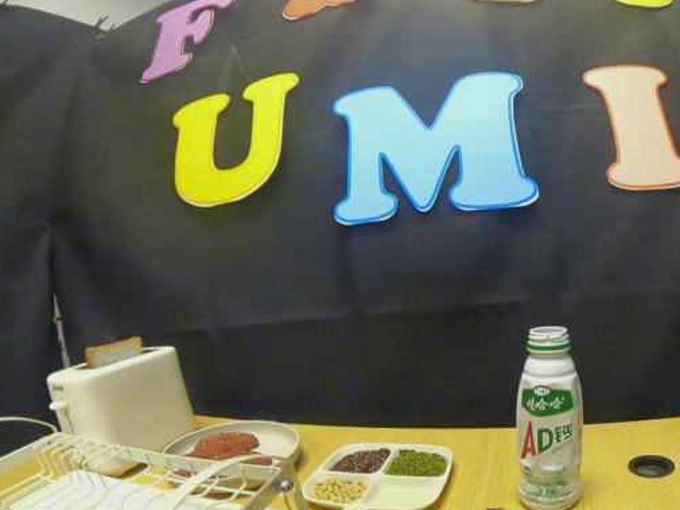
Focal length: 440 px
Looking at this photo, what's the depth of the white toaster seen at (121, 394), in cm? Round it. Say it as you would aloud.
fifty-four centimetres
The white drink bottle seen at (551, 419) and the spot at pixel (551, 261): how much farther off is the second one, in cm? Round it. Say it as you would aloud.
thirty-four centimetres
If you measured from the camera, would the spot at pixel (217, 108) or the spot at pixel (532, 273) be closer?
the spot at pixel (532, 273)
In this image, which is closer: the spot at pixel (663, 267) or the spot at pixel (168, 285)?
the spot at pixel (663, 267)
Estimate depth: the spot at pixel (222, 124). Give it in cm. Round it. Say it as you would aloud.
ninety centimetres
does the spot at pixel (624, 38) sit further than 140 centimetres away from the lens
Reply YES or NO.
NO
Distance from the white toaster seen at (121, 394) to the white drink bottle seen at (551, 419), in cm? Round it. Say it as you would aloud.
fifty-four centimetres
